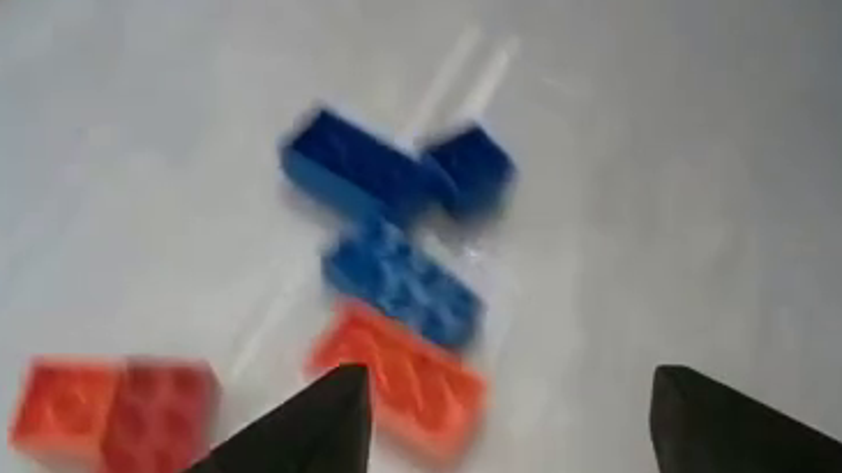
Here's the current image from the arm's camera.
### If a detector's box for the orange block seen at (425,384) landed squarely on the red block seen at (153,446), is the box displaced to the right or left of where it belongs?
left

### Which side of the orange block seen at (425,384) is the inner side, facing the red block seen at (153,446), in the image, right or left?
left

